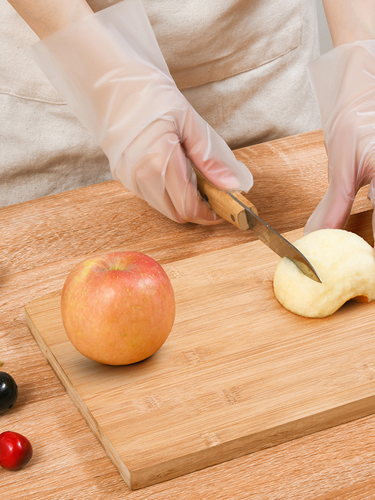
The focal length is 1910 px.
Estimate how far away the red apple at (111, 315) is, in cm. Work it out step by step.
Endpoints: (60, 308), (175, 308)
Actual size ~ 8.1 cm
Size in pixels = 175 - 60 = 115 px
Distance = focal length * actual size / size in pixels = 1910 * 8.1 / 115 = 134.5 cm
